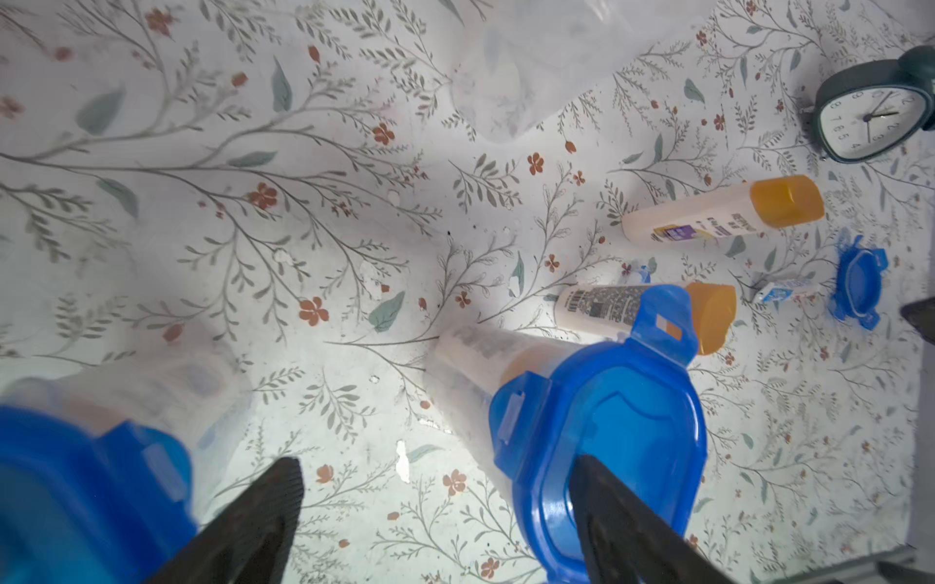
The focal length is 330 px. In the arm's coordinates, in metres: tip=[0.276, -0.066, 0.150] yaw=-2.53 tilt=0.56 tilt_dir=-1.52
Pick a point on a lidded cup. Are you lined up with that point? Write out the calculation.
Lidded cup: pixel (607, 440)
Where the gripper would land: (381, 365)
Gap right in the image ~ 0.062 m
Gap up in the image ~ -0.001 m
Image right, in the arm's axes = (cos(yaw), sin(yaw)) = (cos(-2.53), sin(-2.53)) = (-0.819, -0.574)
Image up, in the arm's axes = (-sin(yaw), cos(yaw)) = (0.574, -0.819)
Move = gap right * image right + gap up * image up = 0.062 * (-0.819, -0.574) + (-0.001) * (0.574, -0.819) = (-0.051, -0.035) m
Goal = tip + move = (0.276, -0.066) + (-0.051, -0.035) = (0.225, -0.101) m
Distance to move = sqrt((-0.051)**2 + (-0.035)**2) = 0.062 m
Lined up (within 0.02 m)? 0.062 >= 0.02, so no
